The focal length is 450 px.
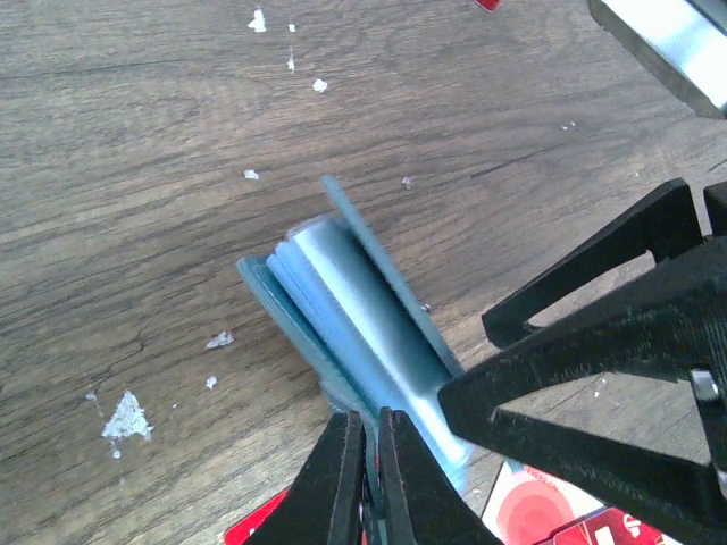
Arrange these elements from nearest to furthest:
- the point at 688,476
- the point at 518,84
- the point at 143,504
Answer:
the point at 688,476 → the point at 143,504 → the point at 518,84

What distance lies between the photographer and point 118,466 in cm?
15.5

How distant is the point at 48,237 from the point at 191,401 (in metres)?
0.083

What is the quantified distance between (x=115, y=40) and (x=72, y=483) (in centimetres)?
18.4

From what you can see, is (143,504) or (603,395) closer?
(143,504)

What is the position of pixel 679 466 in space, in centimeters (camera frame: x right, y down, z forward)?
(7.0, 4.3, 9.9)

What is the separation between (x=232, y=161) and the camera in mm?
199

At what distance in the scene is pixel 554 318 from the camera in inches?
9.11

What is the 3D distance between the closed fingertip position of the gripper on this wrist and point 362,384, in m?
0.035

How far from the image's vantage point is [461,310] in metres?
0.214

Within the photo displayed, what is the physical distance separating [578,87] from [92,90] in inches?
10.86

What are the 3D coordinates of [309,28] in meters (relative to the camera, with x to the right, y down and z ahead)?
(-0.031, -0.131, 0.233)

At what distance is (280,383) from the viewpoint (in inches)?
7.05

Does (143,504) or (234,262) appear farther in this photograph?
(234,262)

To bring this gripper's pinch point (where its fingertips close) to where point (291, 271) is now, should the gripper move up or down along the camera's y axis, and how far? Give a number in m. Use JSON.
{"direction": "up", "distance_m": 0.036}

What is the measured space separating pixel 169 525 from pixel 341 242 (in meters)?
0.117

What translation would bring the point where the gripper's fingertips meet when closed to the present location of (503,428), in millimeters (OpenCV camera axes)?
(35, 5, 21)

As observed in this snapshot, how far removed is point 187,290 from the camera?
0.178m

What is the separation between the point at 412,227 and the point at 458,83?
9.9 cm

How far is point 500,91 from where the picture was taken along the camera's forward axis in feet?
0.864

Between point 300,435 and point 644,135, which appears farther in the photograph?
point 644,135

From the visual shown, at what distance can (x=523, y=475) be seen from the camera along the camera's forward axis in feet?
0.653

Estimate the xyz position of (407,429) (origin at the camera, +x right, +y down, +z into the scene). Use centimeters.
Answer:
(0.7, 2.8, 8.2)

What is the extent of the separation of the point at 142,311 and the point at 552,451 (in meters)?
0.149

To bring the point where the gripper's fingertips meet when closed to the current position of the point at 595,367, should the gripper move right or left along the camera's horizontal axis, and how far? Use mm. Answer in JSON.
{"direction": "right", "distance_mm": 46}

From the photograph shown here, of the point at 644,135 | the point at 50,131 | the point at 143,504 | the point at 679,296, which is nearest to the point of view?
the point at 679,296

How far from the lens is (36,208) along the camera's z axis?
0.556 ft
